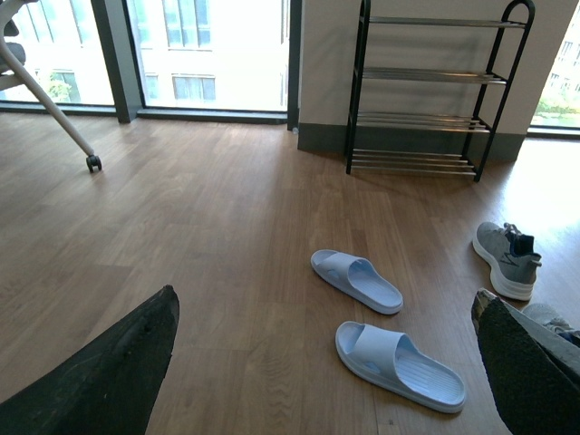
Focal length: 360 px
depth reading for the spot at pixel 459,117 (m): 1.33
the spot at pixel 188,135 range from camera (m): 1.64
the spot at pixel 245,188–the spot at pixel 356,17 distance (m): 0.67
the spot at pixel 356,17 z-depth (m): 1.19
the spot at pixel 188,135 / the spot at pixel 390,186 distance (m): 0.95
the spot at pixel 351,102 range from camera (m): 1.33
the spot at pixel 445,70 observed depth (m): 1.23
